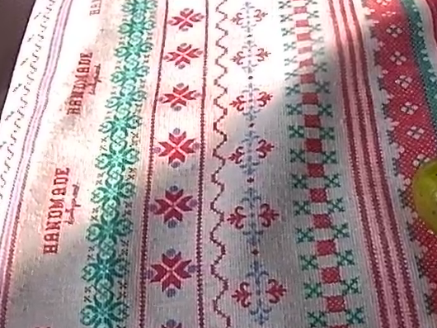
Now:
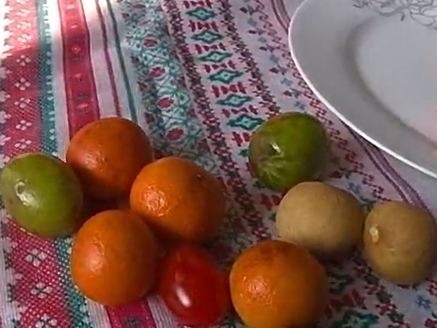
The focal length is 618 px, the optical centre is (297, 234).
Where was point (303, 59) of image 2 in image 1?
out of view
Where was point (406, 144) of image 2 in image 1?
out of view
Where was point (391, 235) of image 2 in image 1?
out of view
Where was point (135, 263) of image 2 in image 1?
out of view
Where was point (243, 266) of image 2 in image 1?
out of view
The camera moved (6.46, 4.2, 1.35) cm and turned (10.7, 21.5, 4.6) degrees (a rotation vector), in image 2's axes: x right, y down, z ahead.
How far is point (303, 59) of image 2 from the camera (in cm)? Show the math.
Same point in image 1: out of view, so can't triangulate
Depth by eye ≈ 27.5 cm
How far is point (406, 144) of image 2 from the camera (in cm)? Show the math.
Same point in image 1: out of view, so can't triangulate
Depth by eye ≈ 25.1 cm
